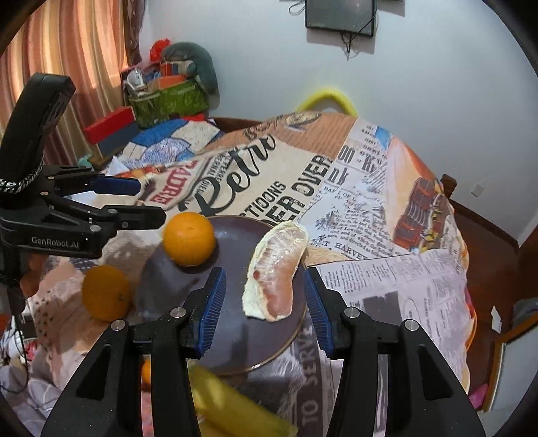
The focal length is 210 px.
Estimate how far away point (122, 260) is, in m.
0.236
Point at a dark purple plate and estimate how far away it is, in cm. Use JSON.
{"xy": [245, 342], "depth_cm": 18.0}
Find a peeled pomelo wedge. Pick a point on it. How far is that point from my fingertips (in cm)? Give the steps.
Where the fingertips would meet: at (264, 280), depth ~ 12.9 cm
Peeled pomelo wedge: at (268, 296), depth ~ 20.1 cm
Forward = object depth - fingertip depth = 20.1 - 12.9 = 7.2 cm
Right of the fingertips ~ 0.4 cm
Down from the fingertips ~ 3.8 cm
Total distance = sqrt(forward**2 + right**2 + down**2) = sqrt(7.2**2 + 0.4**2 + 3.8**2) = 8.2 cm
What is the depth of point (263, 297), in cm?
20.1
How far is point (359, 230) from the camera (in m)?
0.277
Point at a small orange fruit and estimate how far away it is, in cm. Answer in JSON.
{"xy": [189, 241], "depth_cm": 21.6}
